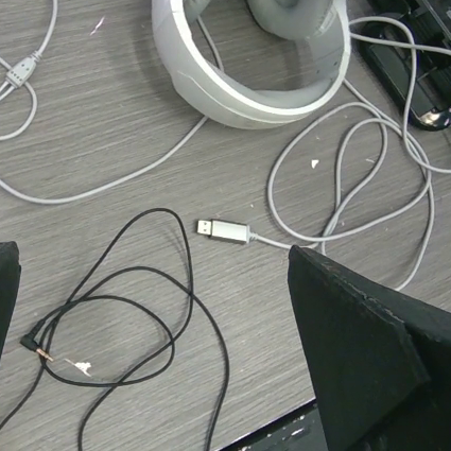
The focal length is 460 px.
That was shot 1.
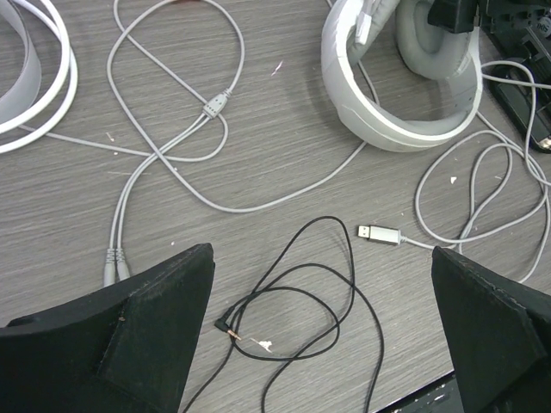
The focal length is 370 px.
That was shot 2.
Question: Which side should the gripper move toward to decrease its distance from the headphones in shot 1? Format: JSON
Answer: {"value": "right"}

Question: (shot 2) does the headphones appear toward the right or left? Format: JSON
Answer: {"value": "right"}

